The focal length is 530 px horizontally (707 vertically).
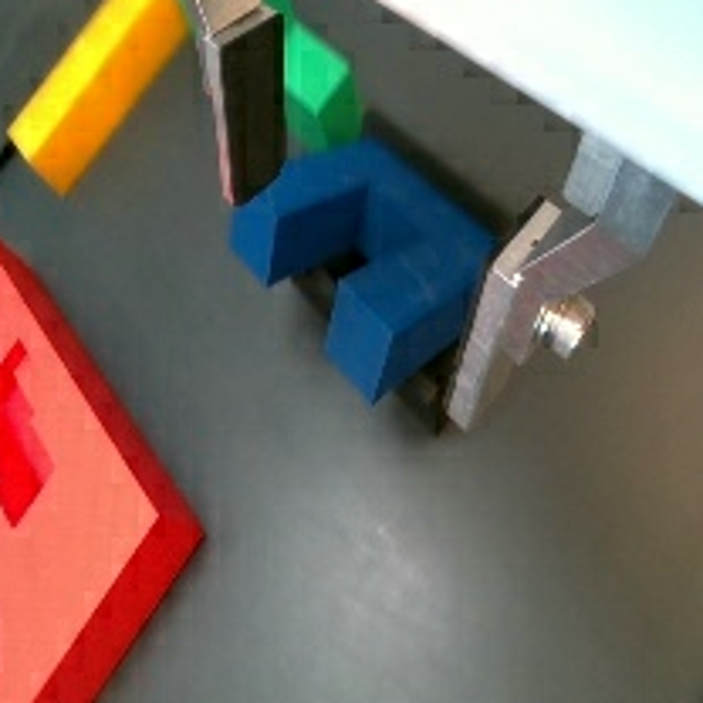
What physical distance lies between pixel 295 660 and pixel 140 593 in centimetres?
8.8

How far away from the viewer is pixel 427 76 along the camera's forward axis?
14.06 inches

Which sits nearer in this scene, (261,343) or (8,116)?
(261,343)

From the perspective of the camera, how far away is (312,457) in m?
0.30

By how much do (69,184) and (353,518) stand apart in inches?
11.90

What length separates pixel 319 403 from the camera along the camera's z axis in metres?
0.31

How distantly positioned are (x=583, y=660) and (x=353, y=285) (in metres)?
0.17

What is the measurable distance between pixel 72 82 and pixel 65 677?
310 mm

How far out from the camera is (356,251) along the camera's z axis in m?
0.33

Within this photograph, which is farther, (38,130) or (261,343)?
(38,130)

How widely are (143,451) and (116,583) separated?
0.229 feet

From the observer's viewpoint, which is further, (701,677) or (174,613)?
(174,613)

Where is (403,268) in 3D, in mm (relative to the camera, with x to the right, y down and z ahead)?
(23, -27, 240)

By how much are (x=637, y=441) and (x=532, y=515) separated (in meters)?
0.06

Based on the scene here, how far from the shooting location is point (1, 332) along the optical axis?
31.0cm

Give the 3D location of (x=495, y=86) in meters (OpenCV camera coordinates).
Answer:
(0.090, -0.125, 0.344)

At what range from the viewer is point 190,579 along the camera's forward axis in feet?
0.97

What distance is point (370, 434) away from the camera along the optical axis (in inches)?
11.73

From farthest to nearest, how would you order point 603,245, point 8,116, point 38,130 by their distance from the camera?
point 8,116 > point 38,130 > point 603,245

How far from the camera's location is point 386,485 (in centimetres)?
28.8

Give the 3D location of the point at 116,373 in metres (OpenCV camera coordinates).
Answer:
(-0.159, 0.011, 0.348)

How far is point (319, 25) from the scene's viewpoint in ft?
1.29

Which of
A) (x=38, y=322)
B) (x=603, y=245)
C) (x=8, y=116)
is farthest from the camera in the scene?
(x=8, y=116)
